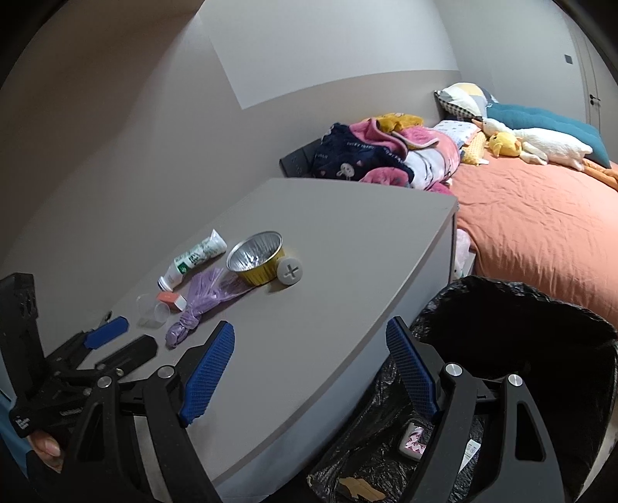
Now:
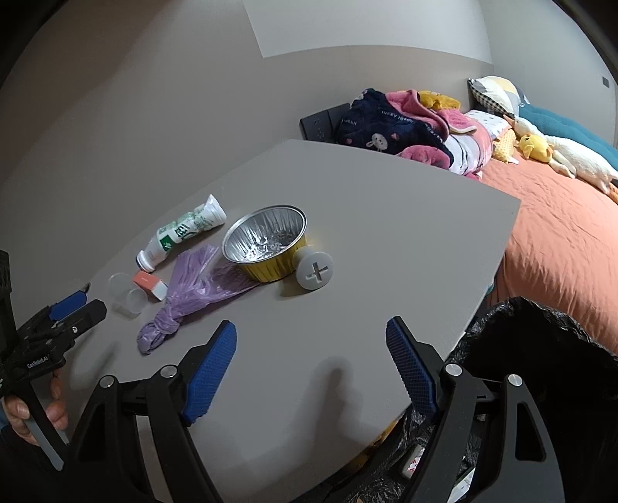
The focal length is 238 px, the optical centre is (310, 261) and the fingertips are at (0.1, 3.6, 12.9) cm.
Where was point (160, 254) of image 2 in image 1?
[178, 277]
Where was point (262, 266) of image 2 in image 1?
[255, 273]
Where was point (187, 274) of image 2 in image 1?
[201, 289]
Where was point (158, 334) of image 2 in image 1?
[183, 329]
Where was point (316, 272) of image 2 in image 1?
[290, 271]
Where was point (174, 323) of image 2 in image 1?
[195, 319]
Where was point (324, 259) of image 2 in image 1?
[295, 262]
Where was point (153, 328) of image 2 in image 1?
[179, 325]
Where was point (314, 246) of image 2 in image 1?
[291, 257]
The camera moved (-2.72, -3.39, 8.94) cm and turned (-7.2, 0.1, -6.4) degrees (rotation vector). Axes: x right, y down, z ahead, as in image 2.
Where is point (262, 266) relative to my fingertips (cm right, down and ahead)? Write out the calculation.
Same point in image 1: (255, 273)
Lens distortion: small
Without the rotation = (255, 273) rotated by (7.2, -0.1, 6.4) degrees = (255, 237)
Shift in y = 237 - 266 = -29 px
Pixels from centre = 237 - 261 = -24 px
Depth = (focal length * move down - pixels from centre * move ahead) / shift = (238 * (-3.39) - (-24) * 8.94) / (-29) = (-806.82 - (-214.56)) / (-29) = -592.26 / (-29) = 20.4 cm
Right of the camera = (x - centre x) * depth / focal length = (262 - 310) * 20.4 / 238 = -4.1 cm
Down from the camera = (y - centre y) * depth / focal length = (266 - 261) * 20.4 / 238 = 0.4 cm
Offset = (right, down, depth) - fingertips = (-4.1, 0.4, 20.4) - (0.1, 3.6, 12.9) = (-4.2, -3.2, 7.5) cm
If I closed now, would that point be between the fingertips? no
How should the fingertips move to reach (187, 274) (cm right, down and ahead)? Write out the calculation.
Same point in image 1: (201, 289)
Lens distortion: large, but it mostly cancels out here
Without the rotation = (201, 289) rotated by (7.2, -0.1, 6.4) degrees = (200, 247)
Shift in y = 247 - 274 = -27 px
Pixels from centre = 247 - 261 = -14 px
Depth = (focal length * move down - pixels from centre * move ahead) / shift = (238 * (-3.39) - (-14) * 8.94) / (-27) = (-806.82 - (-125.16)) / (-27) = -681.66 / (-27) = 25.2 cm
Right of the camera ≈ -14.4 cm
Down from the camera ≈ 1.6 cm
Offset = (right, down, depth) - fingertips = (-14.4, 1.6, 25.2) - (0.1, 3.6, 12.9) = (-14.5, -2.0, 12.3) cm
If I closed now, would that point be between the fingertips? no
